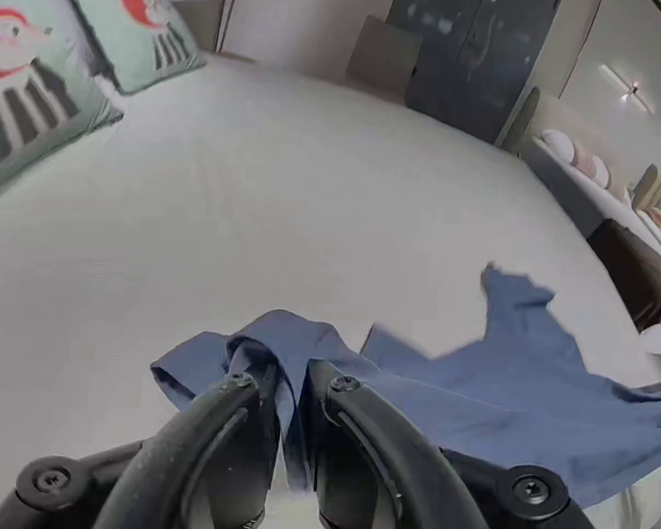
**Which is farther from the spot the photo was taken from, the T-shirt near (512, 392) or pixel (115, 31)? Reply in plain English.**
My answer is pixel (115, 31).

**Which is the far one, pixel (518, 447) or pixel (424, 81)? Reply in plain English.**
The farther one is pixel (424, 81).

